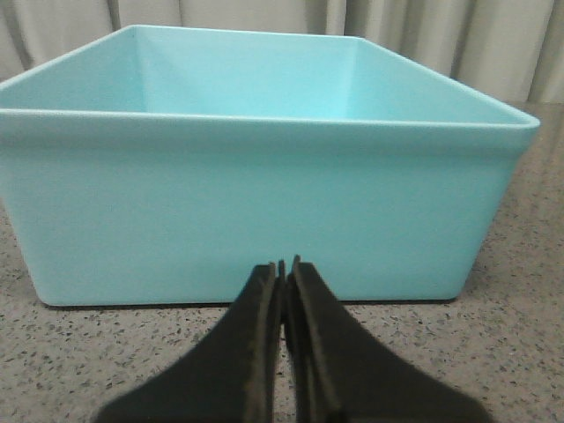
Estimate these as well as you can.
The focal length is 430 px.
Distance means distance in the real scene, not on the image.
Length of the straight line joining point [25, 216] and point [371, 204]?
About 150 mm.
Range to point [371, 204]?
Around 198 mm.
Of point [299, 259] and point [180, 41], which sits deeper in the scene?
That would be point [180, 41].
